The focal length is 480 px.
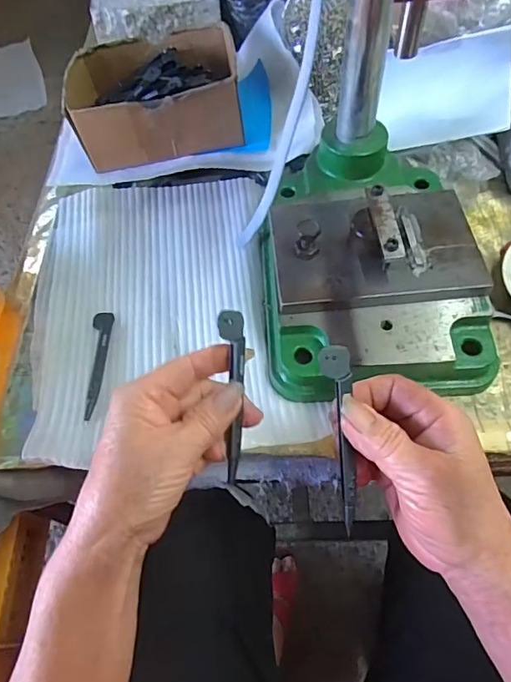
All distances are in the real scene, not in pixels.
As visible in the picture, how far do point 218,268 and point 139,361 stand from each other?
0.106m

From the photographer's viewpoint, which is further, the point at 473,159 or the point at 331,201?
the point at 473,159

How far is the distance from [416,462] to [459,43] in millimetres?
373

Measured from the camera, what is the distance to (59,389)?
36.5 cm

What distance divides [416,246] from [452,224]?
40 millimetres

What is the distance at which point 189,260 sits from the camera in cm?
42.8

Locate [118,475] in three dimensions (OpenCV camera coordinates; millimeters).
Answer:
(-67, 66, 234)

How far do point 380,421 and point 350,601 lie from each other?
26.05 inches

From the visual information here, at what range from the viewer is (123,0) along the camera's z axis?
50.8 cm

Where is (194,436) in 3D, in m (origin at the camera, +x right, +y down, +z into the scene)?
(-0.033, 0.051, 0.255)

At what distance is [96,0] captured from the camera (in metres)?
0.515

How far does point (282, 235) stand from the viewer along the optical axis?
1.218 feet

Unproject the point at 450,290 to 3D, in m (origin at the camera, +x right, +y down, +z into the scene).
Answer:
(0.137, -0.035, 0.341)

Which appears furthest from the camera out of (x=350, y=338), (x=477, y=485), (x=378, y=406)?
(x=350, y=338)

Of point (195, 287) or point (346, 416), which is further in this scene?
point (195, 287)

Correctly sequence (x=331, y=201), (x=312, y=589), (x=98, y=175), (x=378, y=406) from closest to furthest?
1. (x=378, y=406)
2. (x=331, y=201)
3. (x=98, y=175)
4. (x=312, y=589)

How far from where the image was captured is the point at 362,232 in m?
0.346

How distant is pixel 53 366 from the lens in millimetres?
377

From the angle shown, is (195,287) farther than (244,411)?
Yes

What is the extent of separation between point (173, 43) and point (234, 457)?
0.438 metres

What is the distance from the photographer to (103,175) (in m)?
0.481

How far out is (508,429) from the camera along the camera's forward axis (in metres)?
0.336

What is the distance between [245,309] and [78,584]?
23.0cm
